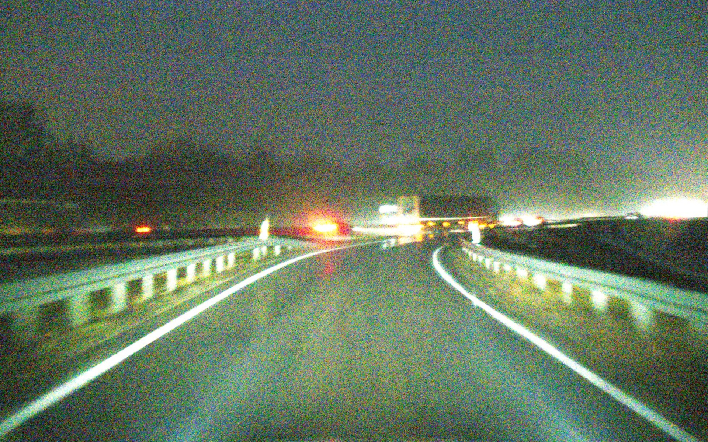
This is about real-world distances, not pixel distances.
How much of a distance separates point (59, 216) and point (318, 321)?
55076 mm

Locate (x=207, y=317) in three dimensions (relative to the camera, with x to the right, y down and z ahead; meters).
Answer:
(-2.28, 1.43, 8.92)

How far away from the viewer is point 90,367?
5.86m

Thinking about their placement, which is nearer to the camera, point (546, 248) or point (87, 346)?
point (87, 346)

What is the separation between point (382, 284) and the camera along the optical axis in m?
13.9

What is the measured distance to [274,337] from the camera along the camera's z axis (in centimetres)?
760

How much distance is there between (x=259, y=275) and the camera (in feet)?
49.9

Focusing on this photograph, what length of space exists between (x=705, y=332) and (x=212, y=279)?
1022cm

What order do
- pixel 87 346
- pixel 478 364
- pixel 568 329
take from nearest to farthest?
pixel 478 364
pixel 87 346
pixel 568 329

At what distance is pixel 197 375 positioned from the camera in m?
5.72

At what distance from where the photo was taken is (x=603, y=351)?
271 inches

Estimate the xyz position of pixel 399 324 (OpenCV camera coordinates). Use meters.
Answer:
(0.59, 1.49, 8.72)

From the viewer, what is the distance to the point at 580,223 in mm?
43696

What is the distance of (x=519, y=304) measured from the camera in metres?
10.8

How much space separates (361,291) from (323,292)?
80 cm

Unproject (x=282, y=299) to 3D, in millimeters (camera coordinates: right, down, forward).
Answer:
(-1400, 1418, 10761)

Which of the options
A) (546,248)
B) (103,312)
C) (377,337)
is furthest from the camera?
(546,248)

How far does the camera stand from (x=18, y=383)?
17.7ft

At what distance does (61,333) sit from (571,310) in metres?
7.19

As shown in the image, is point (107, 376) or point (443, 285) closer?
point (107, 376)

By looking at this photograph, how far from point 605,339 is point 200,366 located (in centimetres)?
471

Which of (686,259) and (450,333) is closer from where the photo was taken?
(450,333)

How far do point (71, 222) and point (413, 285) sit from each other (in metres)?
52.4
